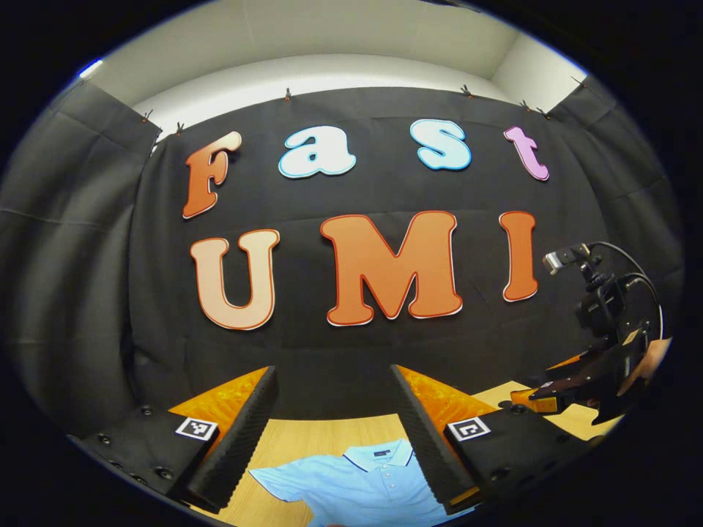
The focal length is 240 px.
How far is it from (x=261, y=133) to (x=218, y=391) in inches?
34.71

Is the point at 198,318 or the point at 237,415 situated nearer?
the point at 237,415

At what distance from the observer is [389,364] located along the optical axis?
2.058 feet

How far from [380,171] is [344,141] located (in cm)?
17.3

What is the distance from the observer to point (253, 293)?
62.2 centimetres

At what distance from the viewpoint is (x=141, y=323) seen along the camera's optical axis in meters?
0.527

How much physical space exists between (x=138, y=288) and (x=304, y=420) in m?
0.769

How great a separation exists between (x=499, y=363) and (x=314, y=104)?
4.211ft

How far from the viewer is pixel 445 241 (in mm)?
632

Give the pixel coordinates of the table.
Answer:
[297,446]

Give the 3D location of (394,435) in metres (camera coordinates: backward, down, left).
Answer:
(-0.490, 0.558, -0.138)

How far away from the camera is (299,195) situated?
64.7 cm

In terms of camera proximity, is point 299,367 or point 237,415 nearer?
point 237,415

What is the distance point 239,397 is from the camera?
3.76 inches

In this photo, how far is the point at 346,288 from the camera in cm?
62.1

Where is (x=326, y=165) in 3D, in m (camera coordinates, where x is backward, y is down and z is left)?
(-0.658, -0.344, 0.070)

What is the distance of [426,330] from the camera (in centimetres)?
62.8

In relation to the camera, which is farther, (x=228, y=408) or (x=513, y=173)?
(x=513, y=173)
